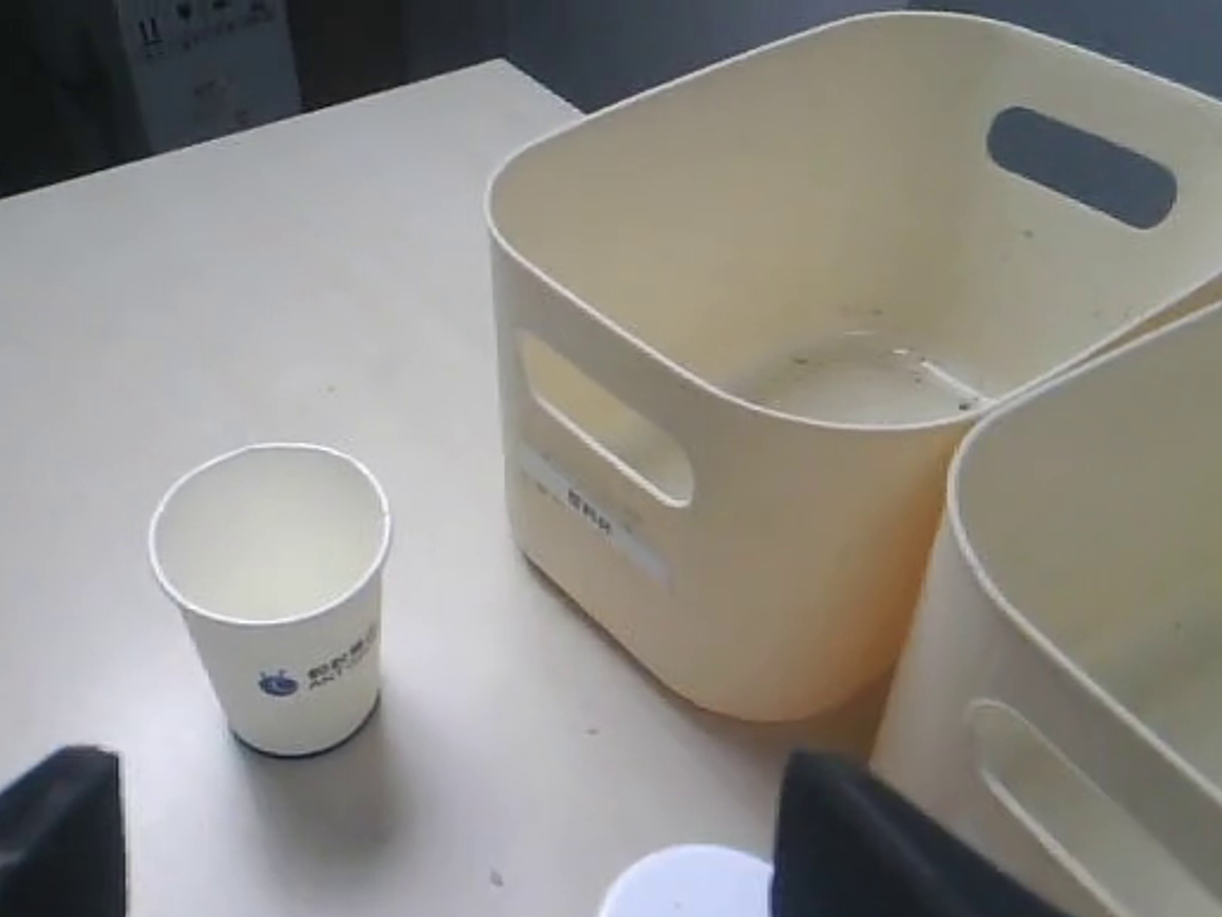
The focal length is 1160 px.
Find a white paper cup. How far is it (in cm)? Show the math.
Position in the image: (268, 539)
Opposite edges: (231, 454), (362, 725)
Size in pixels = √((362 - 231)² + (725 - 454)²) = 301 px
True size ≈ 9.8 cm
Distance from the camera = focal length × true size / size in pixels = 1160 × 9.8 / 301 = 37.8 cm
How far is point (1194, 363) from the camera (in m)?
0.32
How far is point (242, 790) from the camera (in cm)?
37.8
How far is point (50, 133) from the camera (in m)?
1.69
